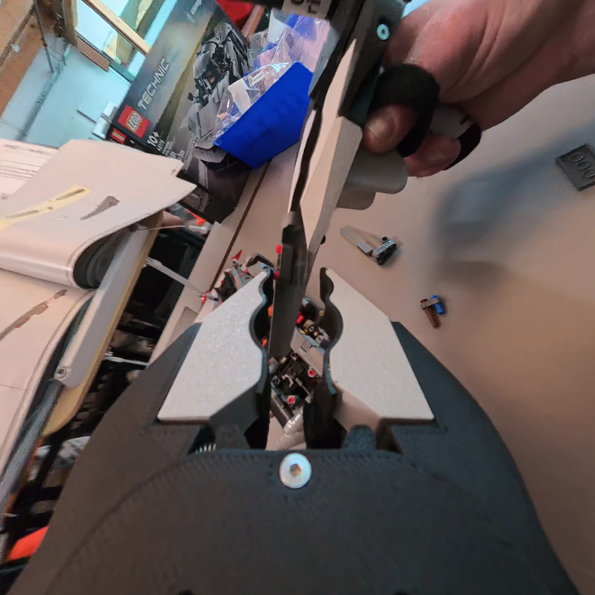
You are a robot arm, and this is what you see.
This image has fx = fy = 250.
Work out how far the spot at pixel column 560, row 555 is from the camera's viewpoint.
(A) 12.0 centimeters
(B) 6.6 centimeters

A

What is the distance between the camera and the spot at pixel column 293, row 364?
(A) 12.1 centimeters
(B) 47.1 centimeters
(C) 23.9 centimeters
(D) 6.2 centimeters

C

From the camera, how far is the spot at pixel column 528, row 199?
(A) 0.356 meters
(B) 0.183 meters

B

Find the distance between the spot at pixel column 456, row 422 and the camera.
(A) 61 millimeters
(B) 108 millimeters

A

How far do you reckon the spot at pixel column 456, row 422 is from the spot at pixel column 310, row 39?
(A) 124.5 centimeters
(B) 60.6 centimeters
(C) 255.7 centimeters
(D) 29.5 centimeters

B

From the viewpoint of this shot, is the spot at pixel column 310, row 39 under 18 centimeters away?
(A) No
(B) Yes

A

